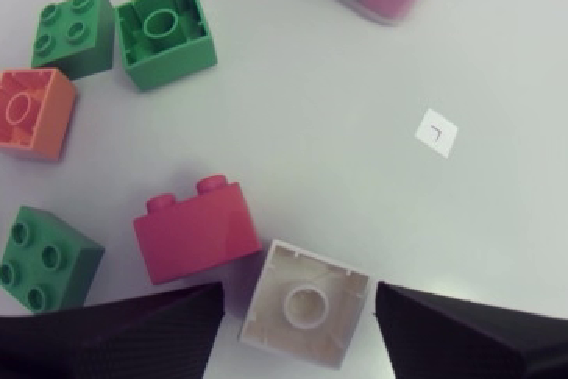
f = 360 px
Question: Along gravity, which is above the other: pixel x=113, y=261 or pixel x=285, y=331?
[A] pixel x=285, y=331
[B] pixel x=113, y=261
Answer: A

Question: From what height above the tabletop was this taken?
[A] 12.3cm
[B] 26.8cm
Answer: A

